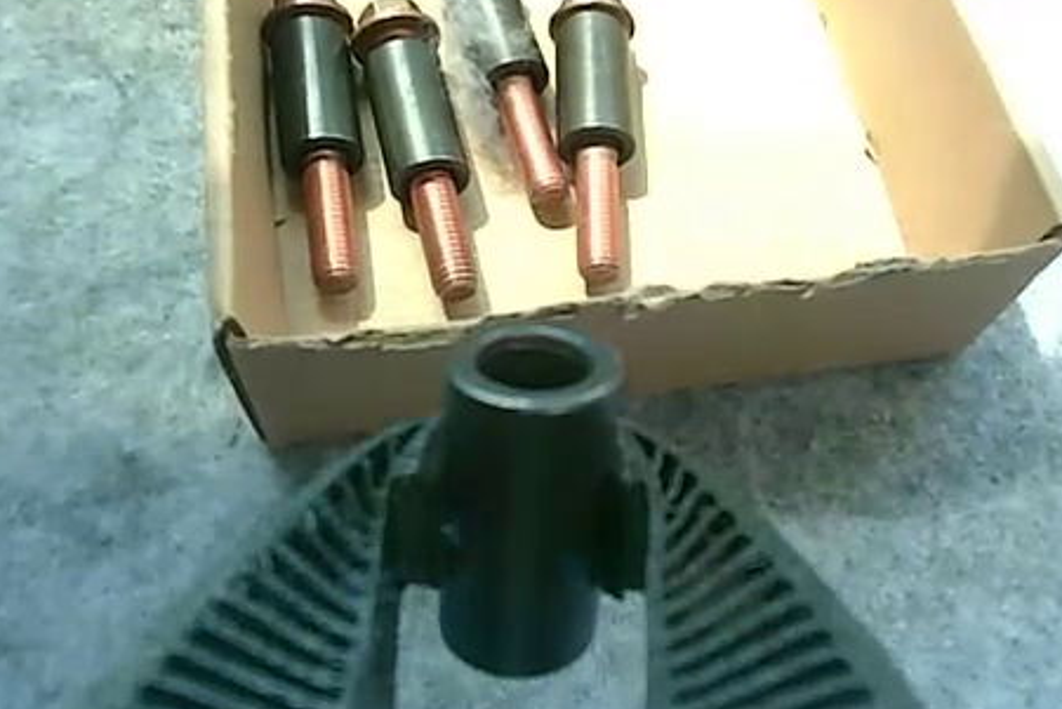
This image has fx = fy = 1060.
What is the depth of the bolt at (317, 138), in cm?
22.0
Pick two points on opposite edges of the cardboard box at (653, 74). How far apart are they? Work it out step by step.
Physical size ≈ 15.1 cm
Endpoints: (206, 87), (985, 65)
Size in the image = √((985 − 206)² + (87 − 65)²) = 779 px
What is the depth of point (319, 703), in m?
0.08
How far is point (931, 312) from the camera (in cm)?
21.0
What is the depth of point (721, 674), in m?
0.09
